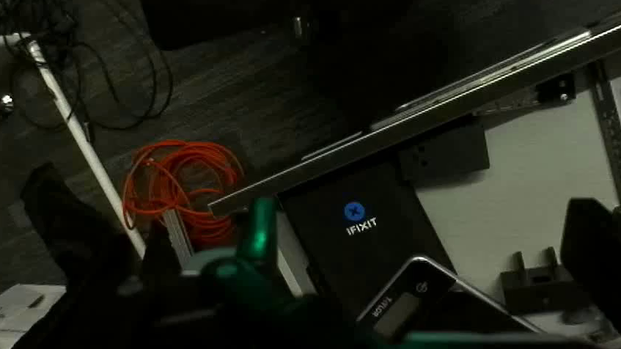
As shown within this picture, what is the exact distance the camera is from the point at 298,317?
0.306ft

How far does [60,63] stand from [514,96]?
1.389m

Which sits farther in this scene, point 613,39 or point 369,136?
point 369,136

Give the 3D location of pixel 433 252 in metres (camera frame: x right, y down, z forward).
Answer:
(0.130, 0.082, 0.568)

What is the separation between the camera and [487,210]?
0.565 m

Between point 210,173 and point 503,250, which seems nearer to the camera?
point 503,250

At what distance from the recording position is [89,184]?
163.2 cm

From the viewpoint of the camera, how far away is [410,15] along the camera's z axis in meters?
1.164

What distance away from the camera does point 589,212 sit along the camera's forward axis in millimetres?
146

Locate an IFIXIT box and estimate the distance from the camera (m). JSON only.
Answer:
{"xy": [355, 227], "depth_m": 0.574}

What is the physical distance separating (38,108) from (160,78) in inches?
16.08

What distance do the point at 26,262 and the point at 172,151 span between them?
2.285 feet

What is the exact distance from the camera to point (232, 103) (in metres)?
1.445

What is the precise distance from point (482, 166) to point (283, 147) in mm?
977

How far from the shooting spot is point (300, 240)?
0.600 meters

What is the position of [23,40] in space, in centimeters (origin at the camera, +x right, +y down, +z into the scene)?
(-78.5, -36.8, 147.2)

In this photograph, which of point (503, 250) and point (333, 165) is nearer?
point (333, 165)

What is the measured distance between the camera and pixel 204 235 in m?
1.562
